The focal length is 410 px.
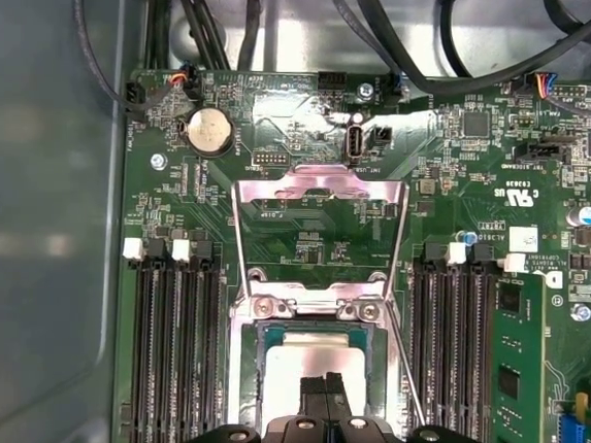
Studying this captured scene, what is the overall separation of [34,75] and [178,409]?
143mm

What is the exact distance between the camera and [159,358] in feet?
0.594

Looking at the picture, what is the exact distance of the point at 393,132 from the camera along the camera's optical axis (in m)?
0.188

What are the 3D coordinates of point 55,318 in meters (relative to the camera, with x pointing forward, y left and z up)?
(0.144, 0.085, -0.034)

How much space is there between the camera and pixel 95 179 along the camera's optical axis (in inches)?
6.69

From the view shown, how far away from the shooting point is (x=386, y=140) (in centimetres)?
18.1

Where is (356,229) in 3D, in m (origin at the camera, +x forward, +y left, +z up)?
(0.186, -0.028, -0.004)

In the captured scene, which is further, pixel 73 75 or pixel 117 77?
pixel 117 77

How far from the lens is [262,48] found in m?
0.208

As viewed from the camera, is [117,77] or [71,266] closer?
[71,266]

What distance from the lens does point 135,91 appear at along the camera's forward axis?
18.2 centimetres

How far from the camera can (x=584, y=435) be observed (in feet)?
0.554

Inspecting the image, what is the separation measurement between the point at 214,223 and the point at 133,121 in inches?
2.40

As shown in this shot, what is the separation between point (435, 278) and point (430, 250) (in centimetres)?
1.8

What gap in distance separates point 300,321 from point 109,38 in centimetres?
14.9

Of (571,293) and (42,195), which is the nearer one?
(42,195)

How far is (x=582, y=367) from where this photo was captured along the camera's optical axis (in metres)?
0.181

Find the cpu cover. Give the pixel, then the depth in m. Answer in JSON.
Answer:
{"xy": [282, 194], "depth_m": 0.183}
